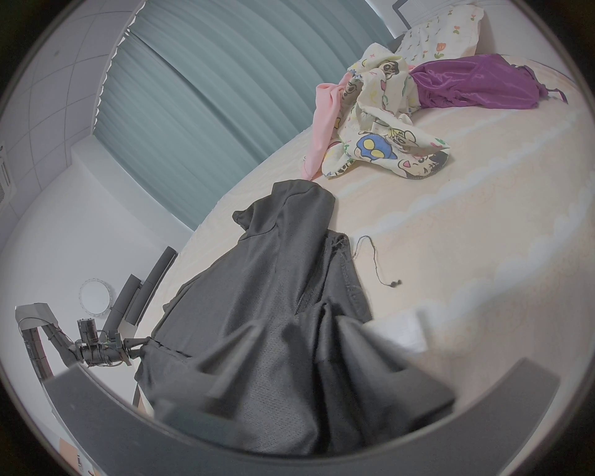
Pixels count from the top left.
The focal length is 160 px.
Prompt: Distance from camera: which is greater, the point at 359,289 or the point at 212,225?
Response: The point at 212,225.

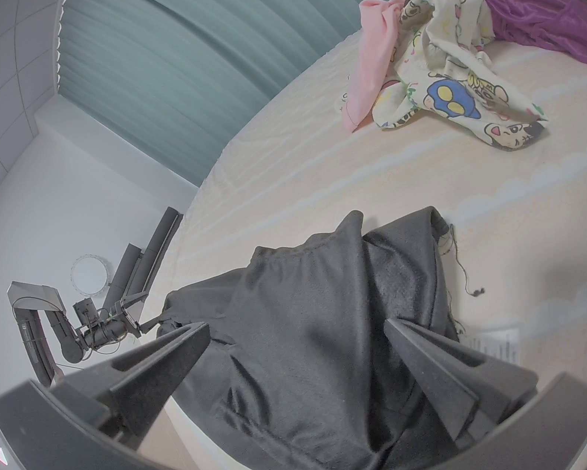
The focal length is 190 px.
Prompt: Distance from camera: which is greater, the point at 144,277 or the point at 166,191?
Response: The point at 166,191.

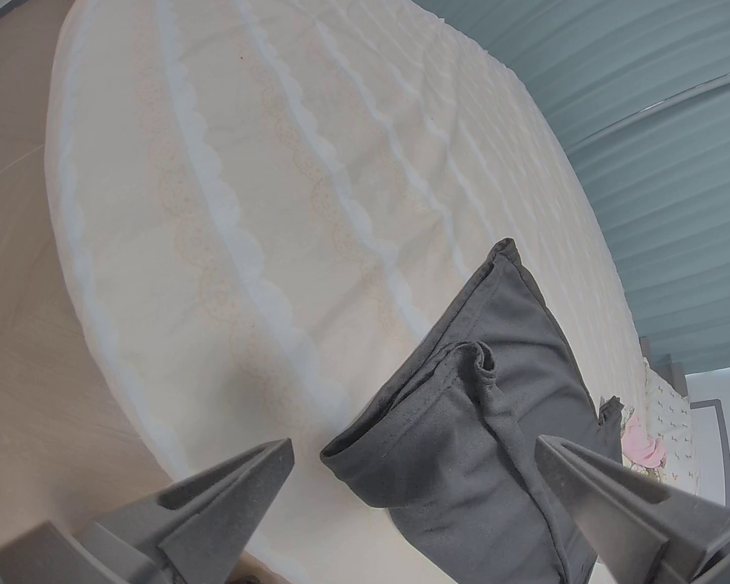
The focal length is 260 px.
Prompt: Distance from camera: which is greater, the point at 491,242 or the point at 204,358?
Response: The point at 491,242.

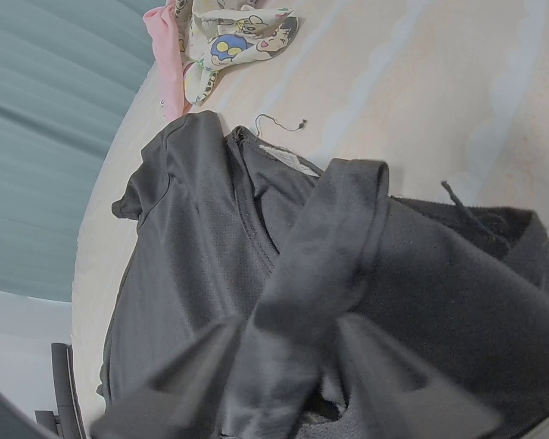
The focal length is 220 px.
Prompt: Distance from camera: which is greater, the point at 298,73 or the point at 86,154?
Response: The point at 86,154.

